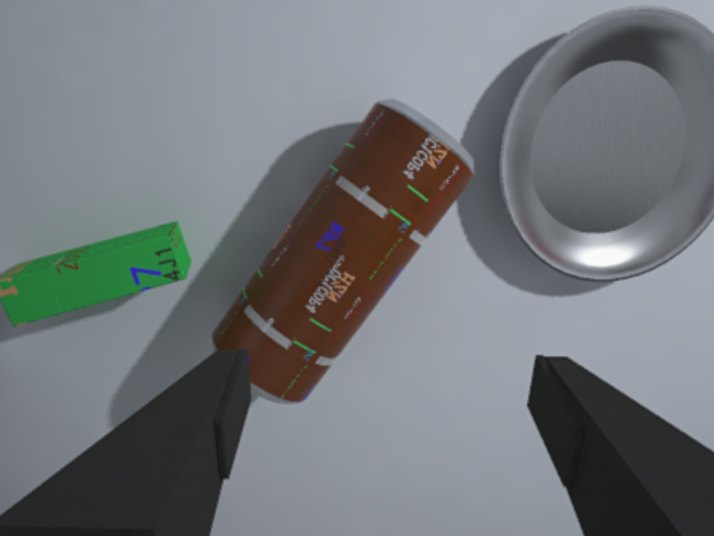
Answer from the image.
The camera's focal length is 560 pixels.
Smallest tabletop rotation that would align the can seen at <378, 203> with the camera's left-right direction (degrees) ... 53
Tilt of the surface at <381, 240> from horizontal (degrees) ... 6
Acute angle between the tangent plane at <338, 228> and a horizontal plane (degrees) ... 32
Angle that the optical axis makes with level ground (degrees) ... 70
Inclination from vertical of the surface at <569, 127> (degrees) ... 90
